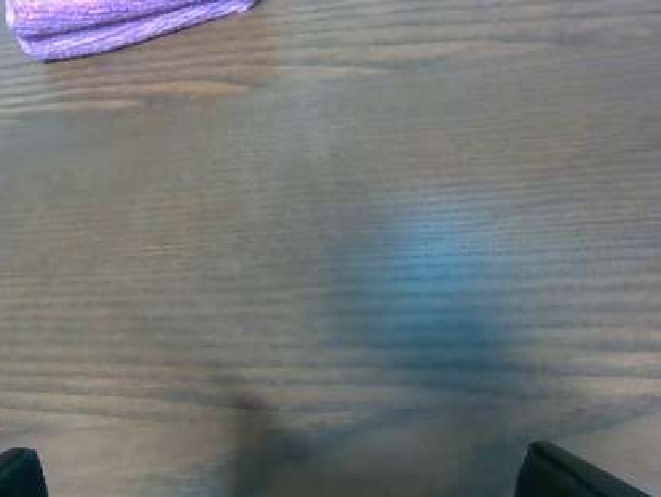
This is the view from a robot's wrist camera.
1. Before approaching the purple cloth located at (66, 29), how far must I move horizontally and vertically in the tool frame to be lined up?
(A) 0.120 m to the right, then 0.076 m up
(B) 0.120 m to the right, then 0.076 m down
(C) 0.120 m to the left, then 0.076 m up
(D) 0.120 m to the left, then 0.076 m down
C
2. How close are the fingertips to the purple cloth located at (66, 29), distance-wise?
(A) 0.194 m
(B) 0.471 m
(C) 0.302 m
C
